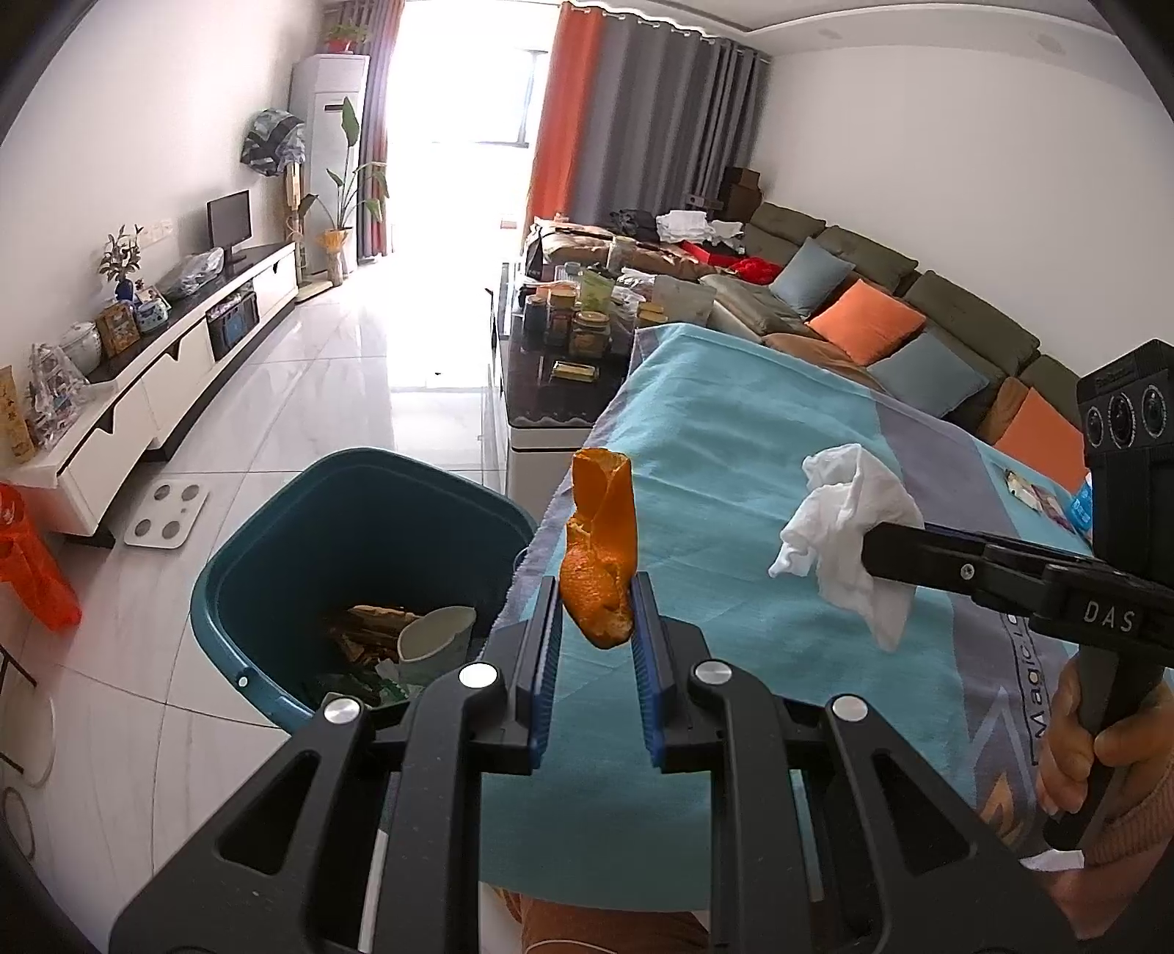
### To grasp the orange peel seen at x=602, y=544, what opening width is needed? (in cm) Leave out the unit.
2.0

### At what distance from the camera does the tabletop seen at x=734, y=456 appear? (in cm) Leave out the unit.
27.1

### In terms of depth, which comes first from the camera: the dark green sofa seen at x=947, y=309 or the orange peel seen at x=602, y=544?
orange peel

